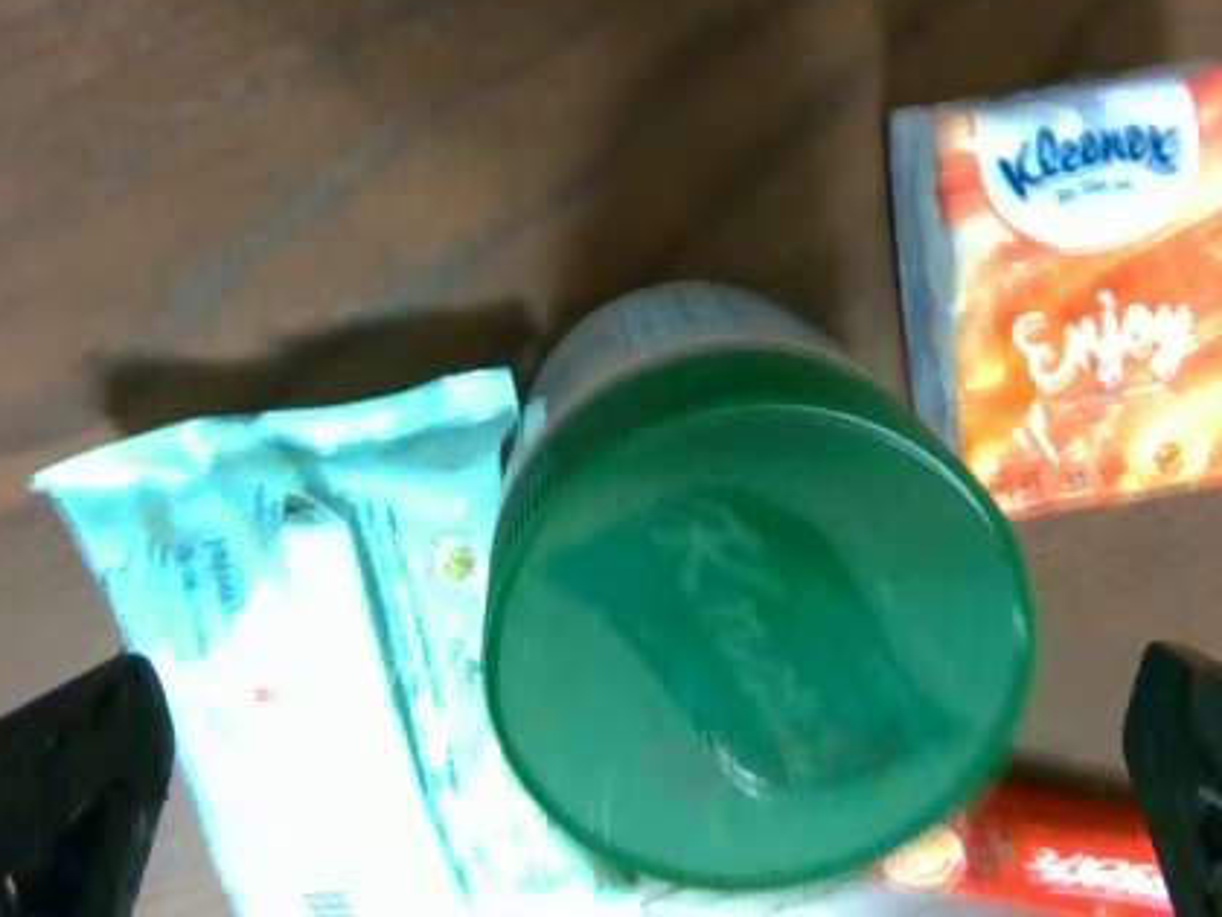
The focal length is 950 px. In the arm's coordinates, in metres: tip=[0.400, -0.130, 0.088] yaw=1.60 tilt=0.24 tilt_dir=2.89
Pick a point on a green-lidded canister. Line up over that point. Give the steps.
Green-lidded canister: pixel (760, 621)
Where the gripper would land: (621, 659)
Error right in the picture ~ 0.016 m
Error up in the picture ~ 0.006 m
Picture right, in the arm's axes = (cos(yaw), sin(yaw)) = (cos(1.60), sin(1.60)) = (-0.029, 1.000)
Picture up, in the arm's axes = (-sin(yaw), cos(yaw)) = (-1.000, -0.029)
Move = error right * picture right + error up * picture up = 0.016 * (-0.029, 1.000) + 0.006 * (-1.000, -0.029) = (-0.006, 0.016) m
Target = tip + move = (0.400, -0.130) + (-0.006, 0.016) = (0.394, -0.114) m
Distance to move = sqrt((-0.006)**2 + 0.016**2) = 0.017 m
Lined up before the move (within 0.02 m)? 0.017 < 0.02, so yes
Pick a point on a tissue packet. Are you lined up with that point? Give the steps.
Tissue packet: pixel (1069, 213)
Where the gripper would land: (621, 659)
Error right in the picture ~ 0.075 m
Error up in the picture ~ 0.051 m
Picture right, in the arm's axes = (cos(yaw), sin(yaw)) = (cos(1.60), sin(1.60)) = (-0.029, 1.000)
Picture up, in the arm's axes = (-sin(yaw), cos(yaw)) = (-1.000, -0.029)
Move = error right * picture right + error up * picture up = 0.075 * (-0.029, 1.000) + 0.051 * (-1.000, -0.029) = (-0.053, 0.074) m
Target = tip + move = (0.400, -0.130) + (-0.053, 0.074) = (0.347, -0.056) m
Distance to move = sqrt((-0.053)**2 + 0.074**2) = 0.091 m
Lined up (within 0.02 m)? 0.091 >= 0.02, so no
